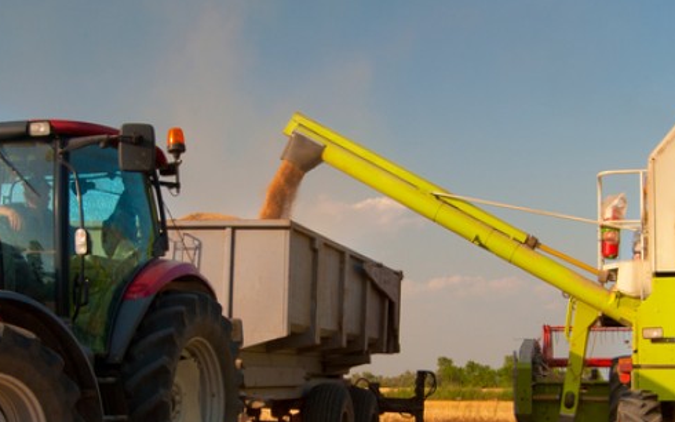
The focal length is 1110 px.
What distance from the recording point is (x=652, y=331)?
9.06 metres

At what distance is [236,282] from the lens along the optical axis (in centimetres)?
1034

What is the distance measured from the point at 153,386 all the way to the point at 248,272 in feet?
12.8

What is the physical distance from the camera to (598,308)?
34.1 ft

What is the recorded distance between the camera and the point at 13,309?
19.5ft

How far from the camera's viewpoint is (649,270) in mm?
9997

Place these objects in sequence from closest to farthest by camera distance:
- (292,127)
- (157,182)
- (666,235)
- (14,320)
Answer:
(14,320)
(157,182)
(666,235)
(292,127)

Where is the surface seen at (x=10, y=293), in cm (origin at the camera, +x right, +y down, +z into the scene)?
(-170, 43, 571)

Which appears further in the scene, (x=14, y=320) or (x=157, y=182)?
(x=157, y=182)

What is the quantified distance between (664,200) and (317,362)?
411cm

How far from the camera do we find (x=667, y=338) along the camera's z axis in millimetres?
8906

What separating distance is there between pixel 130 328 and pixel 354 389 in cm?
620

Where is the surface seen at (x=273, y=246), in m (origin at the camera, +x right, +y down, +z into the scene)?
(-0.60, 0.33, 10.25)

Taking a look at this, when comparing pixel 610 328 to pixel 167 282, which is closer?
pixel 167 282

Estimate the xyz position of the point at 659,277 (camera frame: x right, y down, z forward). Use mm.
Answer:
(2713, 573, 9467)

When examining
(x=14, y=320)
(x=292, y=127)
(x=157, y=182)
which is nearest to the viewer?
(x=14, y=320)

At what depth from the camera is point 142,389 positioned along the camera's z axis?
6.45 meters

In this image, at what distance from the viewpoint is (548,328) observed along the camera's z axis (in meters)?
12.2

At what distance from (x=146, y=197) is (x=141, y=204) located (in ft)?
0.25

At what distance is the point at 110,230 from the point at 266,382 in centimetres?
398

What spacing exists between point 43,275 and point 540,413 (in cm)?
663

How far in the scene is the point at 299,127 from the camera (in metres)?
11.7
